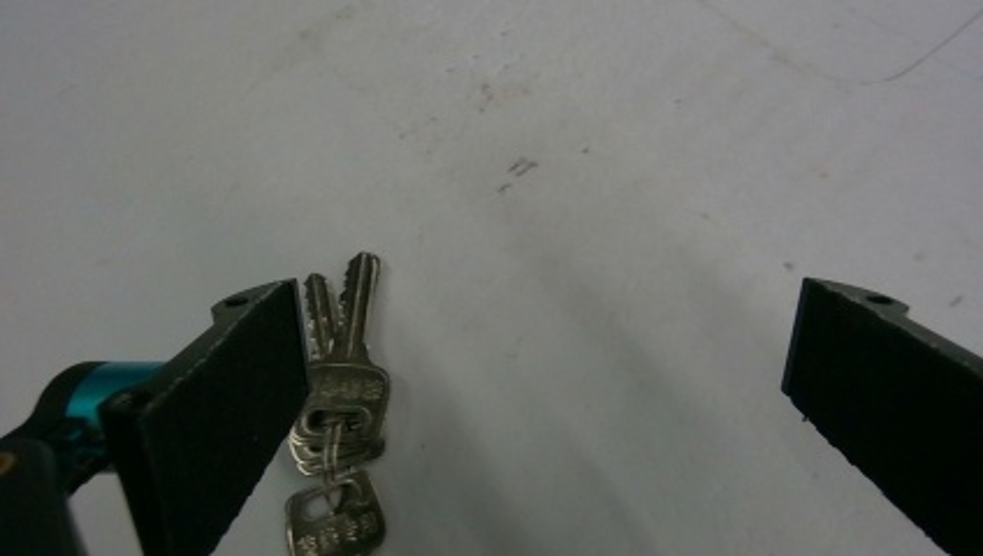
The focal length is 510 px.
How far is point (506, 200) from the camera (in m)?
0.156
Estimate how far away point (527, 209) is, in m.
0.155
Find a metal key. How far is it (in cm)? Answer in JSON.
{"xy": [341, 529], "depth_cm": 11.9}
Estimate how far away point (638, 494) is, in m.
0.123
